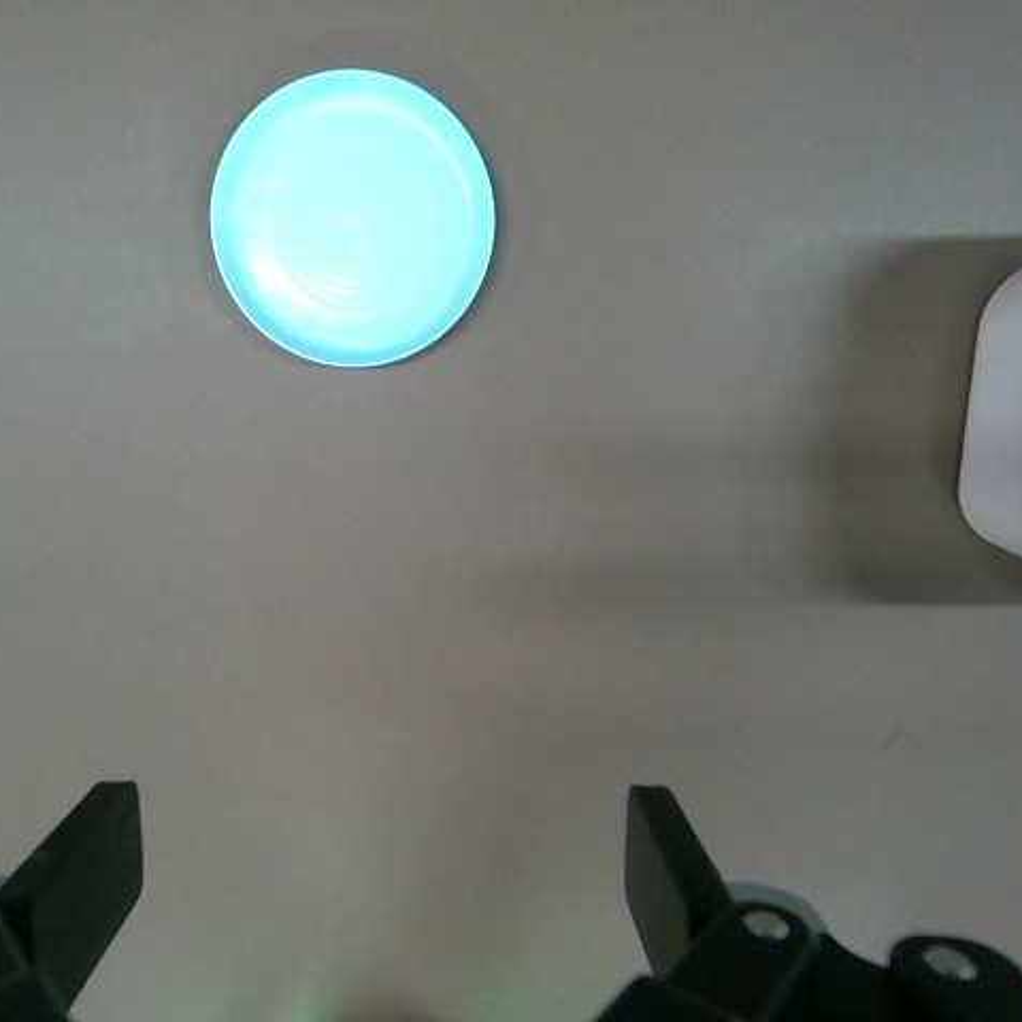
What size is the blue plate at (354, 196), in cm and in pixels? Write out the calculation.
Real size ≈ 18.6 cm
Edge pixels: (353, 71), (353, 367)
Apparent size = 367 - 71 = 296 px
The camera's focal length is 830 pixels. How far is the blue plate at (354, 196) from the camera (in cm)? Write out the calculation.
Distance from the camera = focal length * real size / apparent size = 830 * 18.6 / 296 = 52.2 cm
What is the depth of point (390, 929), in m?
0.66
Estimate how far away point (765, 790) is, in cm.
63.8
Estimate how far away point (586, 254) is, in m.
0.56
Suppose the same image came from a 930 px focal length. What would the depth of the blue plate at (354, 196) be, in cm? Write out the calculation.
Distance from the camera = focal length * real size / apparent size = 930 * 18.6 / 296 = 58.4 cm
